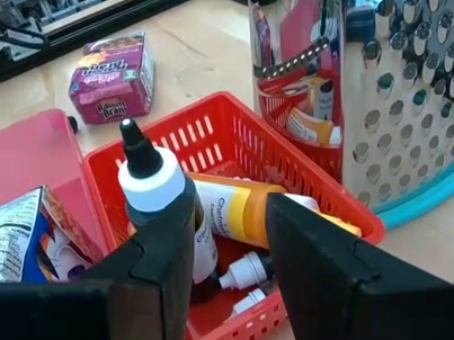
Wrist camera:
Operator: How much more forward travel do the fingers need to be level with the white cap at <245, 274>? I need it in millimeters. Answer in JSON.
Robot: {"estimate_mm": 63}
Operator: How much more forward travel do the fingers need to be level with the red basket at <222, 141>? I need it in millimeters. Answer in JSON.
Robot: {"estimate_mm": 158}
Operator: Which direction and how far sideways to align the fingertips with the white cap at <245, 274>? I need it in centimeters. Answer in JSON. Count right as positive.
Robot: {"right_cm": 1.8}
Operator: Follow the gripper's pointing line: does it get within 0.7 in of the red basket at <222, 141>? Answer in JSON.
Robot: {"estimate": false}
